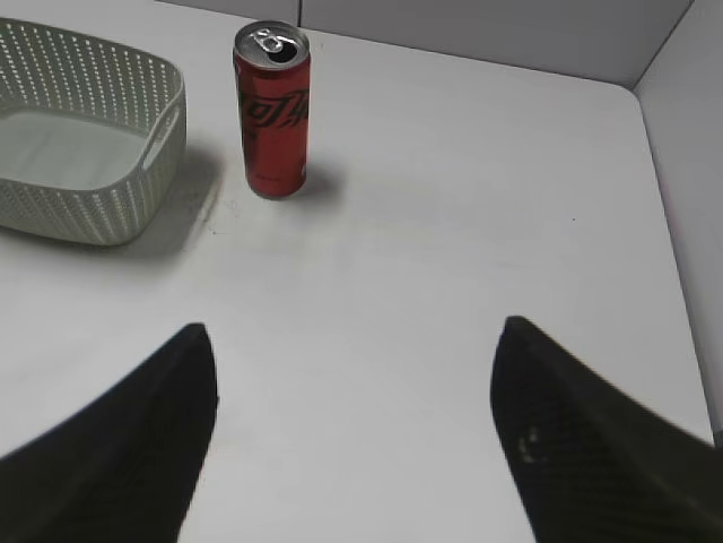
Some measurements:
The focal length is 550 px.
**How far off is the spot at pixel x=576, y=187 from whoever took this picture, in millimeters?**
Estimated at 536 mm.

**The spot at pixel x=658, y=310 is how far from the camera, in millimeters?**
The spot at pixel x=658, y=310 sits about 470 mm away.

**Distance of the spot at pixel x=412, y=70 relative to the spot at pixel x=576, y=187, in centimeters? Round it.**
21 cm

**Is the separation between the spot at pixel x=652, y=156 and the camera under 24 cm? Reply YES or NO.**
NO

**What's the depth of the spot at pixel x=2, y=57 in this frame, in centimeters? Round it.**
Roughly 47 cm from the viewpoint.

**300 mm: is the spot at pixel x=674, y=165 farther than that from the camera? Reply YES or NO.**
YES

